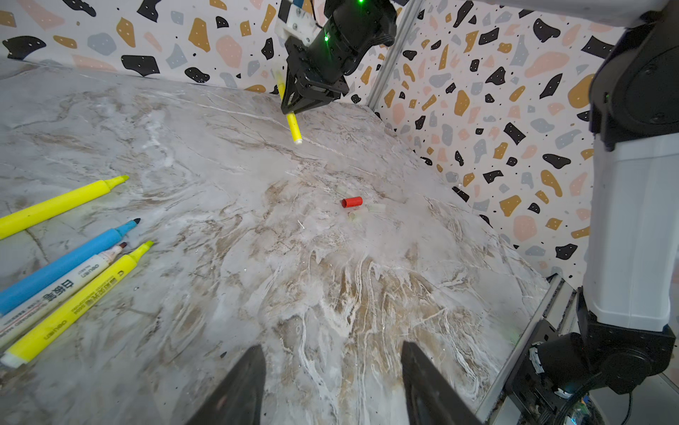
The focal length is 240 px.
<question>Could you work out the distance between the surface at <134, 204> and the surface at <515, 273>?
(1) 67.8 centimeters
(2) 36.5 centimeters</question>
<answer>1</answer>
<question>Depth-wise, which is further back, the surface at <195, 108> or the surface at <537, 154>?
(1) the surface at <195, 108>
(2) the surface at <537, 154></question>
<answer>2</answer>
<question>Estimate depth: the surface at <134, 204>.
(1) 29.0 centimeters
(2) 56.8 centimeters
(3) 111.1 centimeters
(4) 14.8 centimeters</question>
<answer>1</answer>
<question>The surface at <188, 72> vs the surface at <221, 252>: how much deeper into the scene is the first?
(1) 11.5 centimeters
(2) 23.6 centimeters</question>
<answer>2</answer>
